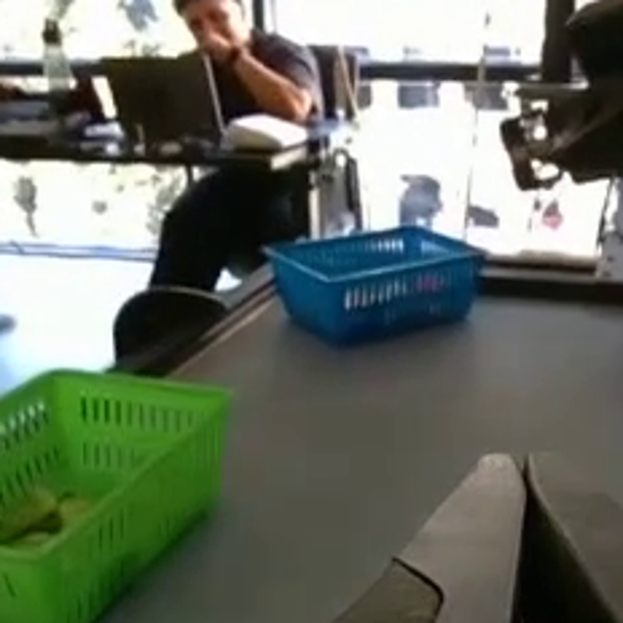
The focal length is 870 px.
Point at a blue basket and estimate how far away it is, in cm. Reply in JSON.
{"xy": [371, 285], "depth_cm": 65.3}
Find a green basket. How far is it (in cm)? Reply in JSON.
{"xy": [108, 439], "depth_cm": 46.4}
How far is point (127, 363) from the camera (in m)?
0.590
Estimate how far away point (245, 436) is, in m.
0.521
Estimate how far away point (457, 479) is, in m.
0.475
